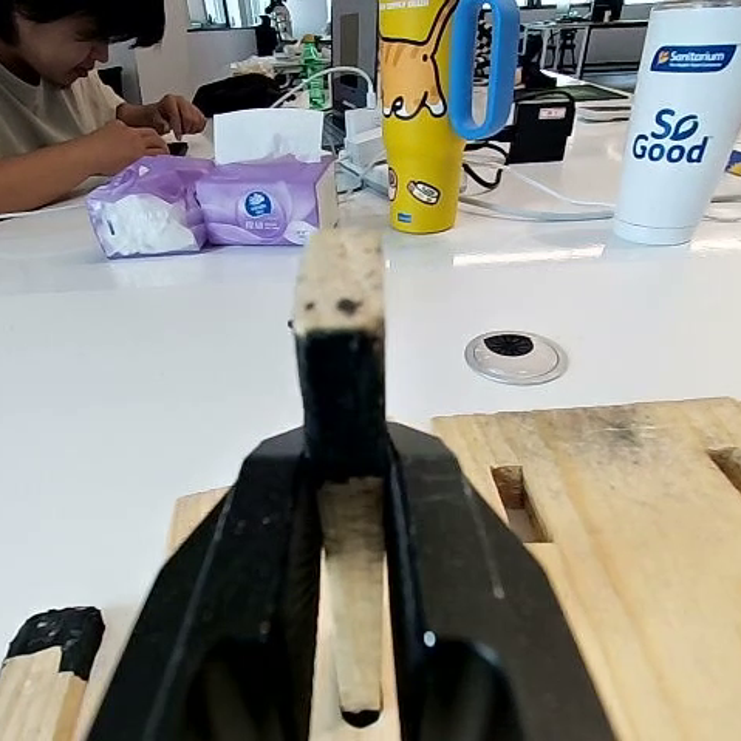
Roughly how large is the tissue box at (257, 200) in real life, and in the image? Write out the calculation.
Actual span: about 13.4 cm
Edges: (198, 200), (336, 200)
Span in pixels = 336 - 198 = 138 px
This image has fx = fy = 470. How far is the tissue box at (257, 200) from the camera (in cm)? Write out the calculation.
Depth = focal length * actual span / span in pixels = 470 * 13.4 / 138 = 45.6 cm
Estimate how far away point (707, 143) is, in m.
0.354
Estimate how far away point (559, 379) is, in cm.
26.4
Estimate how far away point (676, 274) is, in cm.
36.0
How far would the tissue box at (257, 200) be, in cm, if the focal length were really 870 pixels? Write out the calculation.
Depth = focal length * actual span / span in pixels = 870 * 13.4 / 138 = 84.5 cm
